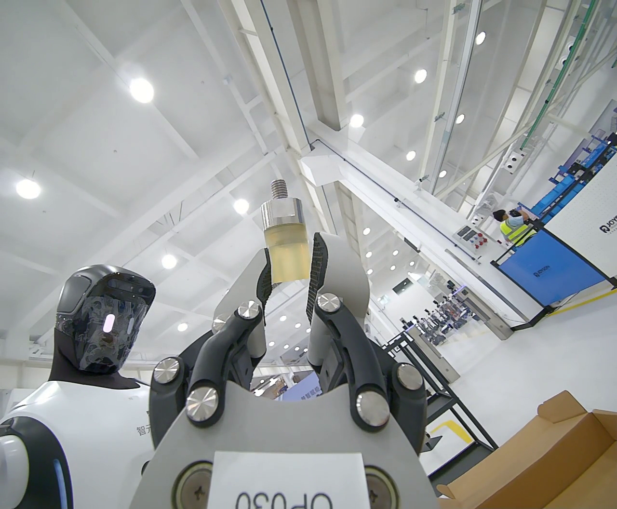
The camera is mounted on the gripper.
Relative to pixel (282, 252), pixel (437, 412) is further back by 1.21 m.
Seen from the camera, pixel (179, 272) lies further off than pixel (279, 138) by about 0.60 m.
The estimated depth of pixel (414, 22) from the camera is 3.14 m.
